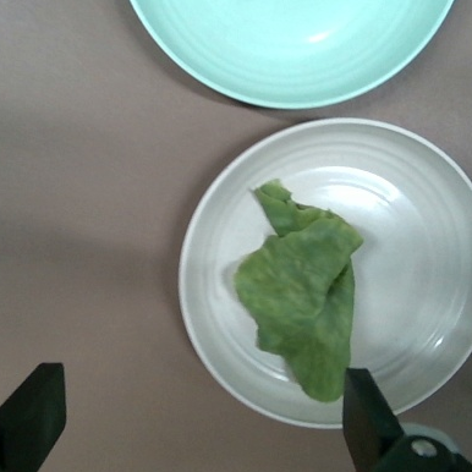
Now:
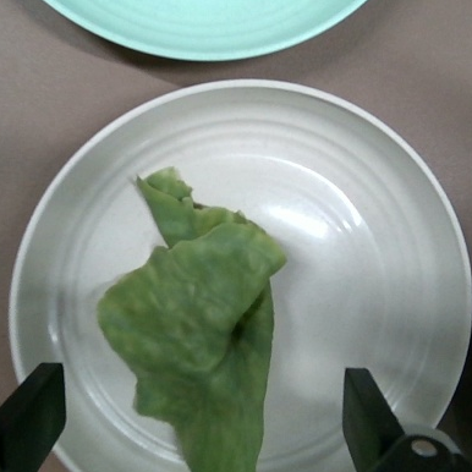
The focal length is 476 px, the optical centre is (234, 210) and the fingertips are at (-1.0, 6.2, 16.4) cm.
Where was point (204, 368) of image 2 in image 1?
[310, 316]
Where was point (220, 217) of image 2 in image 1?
[316, 214]
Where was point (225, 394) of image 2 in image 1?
[325, 332]
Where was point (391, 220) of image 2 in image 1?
[436, 207]
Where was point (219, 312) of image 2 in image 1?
[319, 278]
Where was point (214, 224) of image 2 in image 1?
[312, 219]
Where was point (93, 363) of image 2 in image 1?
[228, 316]
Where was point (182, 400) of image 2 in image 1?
[292, 339]
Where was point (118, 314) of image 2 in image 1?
[248, 283]
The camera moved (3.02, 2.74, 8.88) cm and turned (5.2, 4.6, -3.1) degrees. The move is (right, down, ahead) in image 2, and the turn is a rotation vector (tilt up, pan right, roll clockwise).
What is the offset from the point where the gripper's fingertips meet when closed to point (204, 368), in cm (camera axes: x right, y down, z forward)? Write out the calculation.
In image 1: (310, 316)
Lens distortion: small
Without the rotation = (310, 316) rotated by (-5.2, -4.6, 3.1) degrees = (266, 364)
Shift in x = 266 - 204 = 62 px
Pixels from centre = 266 - 234 = 32 px
Depth = (focal length * move right - pixels from centre * move ahead) / shift = (476 * 3.02 - 32 * 8.88) / 62 = (1437.52 - 284.16) / 62 = 1153.36 / 62 = 18.6 cm
Right of the camera = (x - centre x) * depth / focal length = (204 - 234) * 18.6 / 476 = -1.2 cm
Down from the camera = (y - centre y) * depth / focal length = (368 - 210) * 18.6 / 476 = 6.2 cm
Offset = (right, down, depth) - fingertips = (-1.2, 6.2, 18.6) - (-1.0, 6.2, 16.4) = (-0.2, 0.0, 2.2) cm
Would the fingertips close on that exact spot? no
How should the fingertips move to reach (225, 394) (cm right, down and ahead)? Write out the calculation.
In image 1: (325, 332)
Lens distortion: small
Without the rotation = (325, 332) rotated by (-5.2, -4.6, 3.1) degrees = (280, 381)
Shift in x = 280 - 225 = 55 px
Pixels from centre = 280 - 234 = 46 px
Depth = (focal length * move right - pixels from centre * move ahead) / shift = (476 * 3.02 - 46 * 8.88) / 55 = (1437.52 - 408.48) / 55 = 1029.04 / 55 = 18.7 cm
Right of the camera = (x - centre x) * depth / focal length = (225 - 234) * 18.7 / 476 = -0.4 cm
Down from the camera = (y - centre y) * depth / focal length = (394 - 210) * 18.7 / 476 = 7.2 cm
Offset = (right, down, depth) - fingertips = (-0.4, 7.2, 18.7) - (-1.0, 6.2, 16.4) = (0.6, 1.0, 2.3) cm
Would the fingertips close on that exact spot? no
